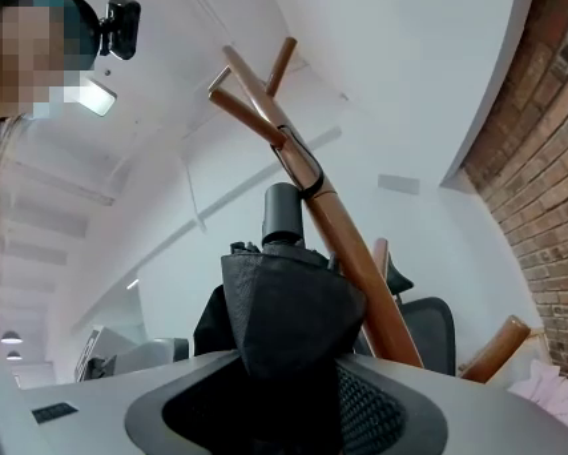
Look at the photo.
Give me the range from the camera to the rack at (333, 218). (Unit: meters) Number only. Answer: 0.158
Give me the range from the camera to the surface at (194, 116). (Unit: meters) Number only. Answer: 1.900
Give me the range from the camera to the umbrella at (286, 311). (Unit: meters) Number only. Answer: 0.089
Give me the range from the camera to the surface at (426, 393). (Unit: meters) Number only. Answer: 0.047
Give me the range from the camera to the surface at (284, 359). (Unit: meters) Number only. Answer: 0.081
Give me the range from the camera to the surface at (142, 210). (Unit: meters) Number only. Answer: 1.876
